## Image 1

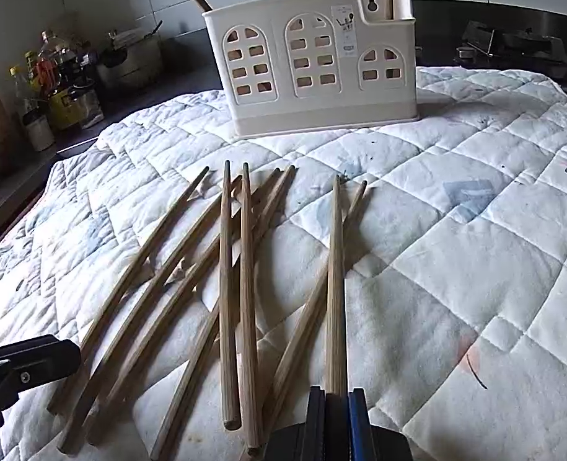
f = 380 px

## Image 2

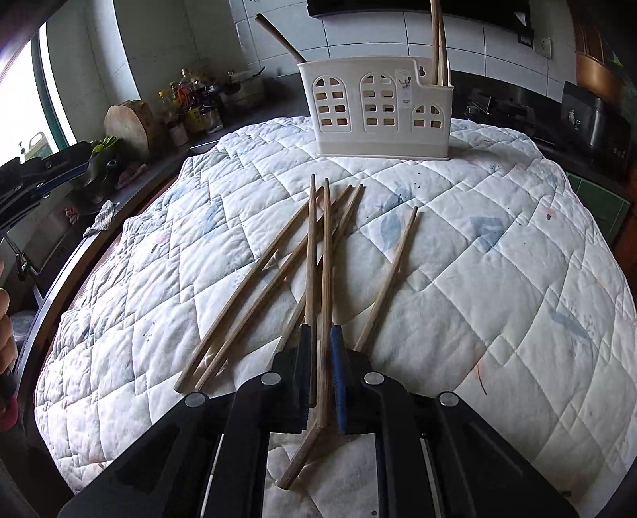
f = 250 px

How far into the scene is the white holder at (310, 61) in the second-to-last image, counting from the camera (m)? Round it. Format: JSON {"value_m": 0.34}
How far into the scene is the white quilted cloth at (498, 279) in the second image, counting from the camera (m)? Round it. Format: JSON {"value_m": 0.16}
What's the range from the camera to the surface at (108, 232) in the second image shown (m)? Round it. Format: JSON {"value_m": 0.45}
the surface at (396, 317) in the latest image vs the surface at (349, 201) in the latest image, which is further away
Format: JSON {"value": "surface at (349, 201) in the latest image"}
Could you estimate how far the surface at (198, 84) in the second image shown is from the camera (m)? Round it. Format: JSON {"value_m": 0.64}
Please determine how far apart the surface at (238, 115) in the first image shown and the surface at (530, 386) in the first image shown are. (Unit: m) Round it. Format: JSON {"value_m": 0.36}
